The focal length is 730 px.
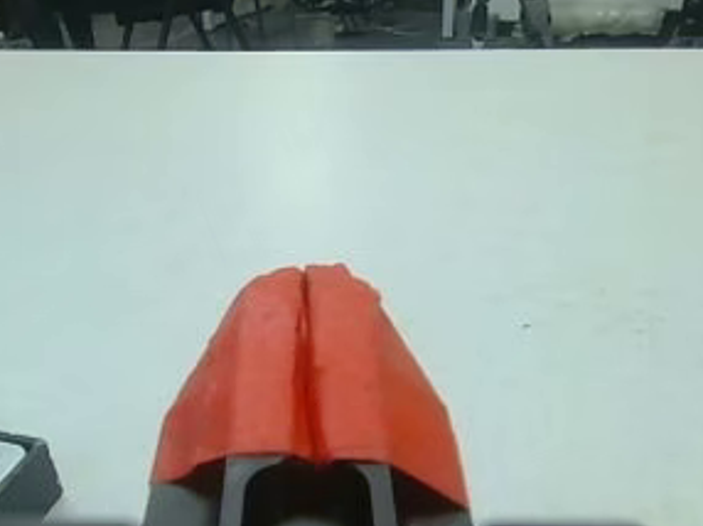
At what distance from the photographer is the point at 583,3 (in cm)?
265.9

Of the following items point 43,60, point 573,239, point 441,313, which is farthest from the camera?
point 43,60

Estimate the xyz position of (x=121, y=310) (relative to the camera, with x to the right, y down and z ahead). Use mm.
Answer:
(-95, 20, 296)

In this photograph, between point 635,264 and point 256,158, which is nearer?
point 635,264

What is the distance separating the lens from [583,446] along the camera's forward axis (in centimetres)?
21.6

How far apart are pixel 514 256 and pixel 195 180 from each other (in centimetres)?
18.7

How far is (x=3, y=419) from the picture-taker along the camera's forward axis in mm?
237

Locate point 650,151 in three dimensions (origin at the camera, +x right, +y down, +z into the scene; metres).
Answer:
(0.159, -0.058, 0.415)

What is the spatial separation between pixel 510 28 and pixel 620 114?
2.24 meters

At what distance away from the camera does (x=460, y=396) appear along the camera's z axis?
23.9 cm

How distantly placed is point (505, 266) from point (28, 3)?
2276mm

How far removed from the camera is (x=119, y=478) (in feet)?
0.69

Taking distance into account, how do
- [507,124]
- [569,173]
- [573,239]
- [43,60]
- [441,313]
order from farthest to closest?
[43,60] → [507,124] → [569,173] → [573,239] → [441,313]

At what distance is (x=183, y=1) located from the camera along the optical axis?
223.9 centimetres

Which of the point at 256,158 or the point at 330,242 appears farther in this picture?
the point at 256,158

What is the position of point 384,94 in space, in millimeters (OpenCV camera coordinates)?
(22, -117, 537)

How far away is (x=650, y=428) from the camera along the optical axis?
220 millimetres

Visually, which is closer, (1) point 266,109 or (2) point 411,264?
(2) point 411,264

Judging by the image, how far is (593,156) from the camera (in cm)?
41.6

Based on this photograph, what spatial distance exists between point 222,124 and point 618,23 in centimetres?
245.5

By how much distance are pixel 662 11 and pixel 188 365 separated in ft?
8.80

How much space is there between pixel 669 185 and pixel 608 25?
98.41 inches

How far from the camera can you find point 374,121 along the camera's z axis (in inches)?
19.16
